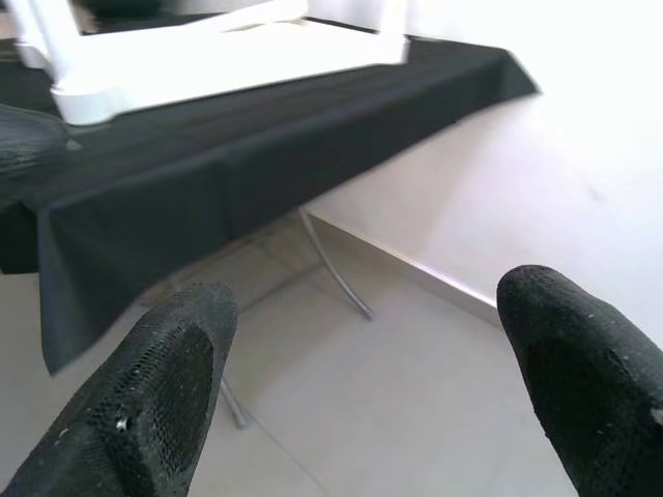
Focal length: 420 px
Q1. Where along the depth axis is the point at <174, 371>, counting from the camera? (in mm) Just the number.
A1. 70

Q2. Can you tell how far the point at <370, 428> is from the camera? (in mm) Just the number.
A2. 860

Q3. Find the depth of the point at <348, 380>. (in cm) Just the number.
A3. 94.1

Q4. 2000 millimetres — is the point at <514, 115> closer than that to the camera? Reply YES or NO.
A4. YES.

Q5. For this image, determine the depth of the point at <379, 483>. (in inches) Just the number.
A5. 31.1

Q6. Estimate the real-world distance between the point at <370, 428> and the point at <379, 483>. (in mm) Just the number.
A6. 102

